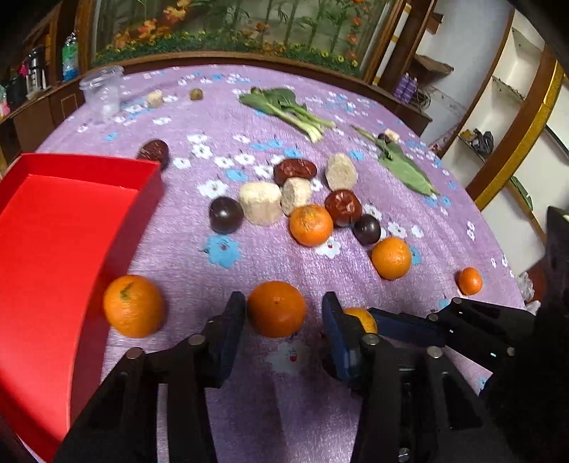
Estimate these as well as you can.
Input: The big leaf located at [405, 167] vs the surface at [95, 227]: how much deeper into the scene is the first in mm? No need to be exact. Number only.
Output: 168
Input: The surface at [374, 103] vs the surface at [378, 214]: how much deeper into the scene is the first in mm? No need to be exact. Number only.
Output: 348
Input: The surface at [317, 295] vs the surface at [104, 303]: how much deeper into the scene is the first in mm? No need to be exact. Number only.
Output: 64
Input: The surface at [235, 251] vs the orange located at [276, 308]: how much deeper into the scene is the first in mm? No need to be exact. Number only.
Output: 43
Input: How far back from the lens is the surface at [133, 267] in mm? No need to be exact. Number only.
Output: 125
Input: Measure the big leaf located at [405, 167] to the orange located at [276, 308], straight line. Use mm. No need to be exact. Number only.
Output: 310
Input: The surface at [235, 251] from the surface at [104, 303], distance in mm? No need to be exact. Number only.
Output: 97
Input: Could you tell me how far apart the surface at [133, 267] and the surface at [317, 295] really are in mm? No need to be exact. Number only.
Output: 132
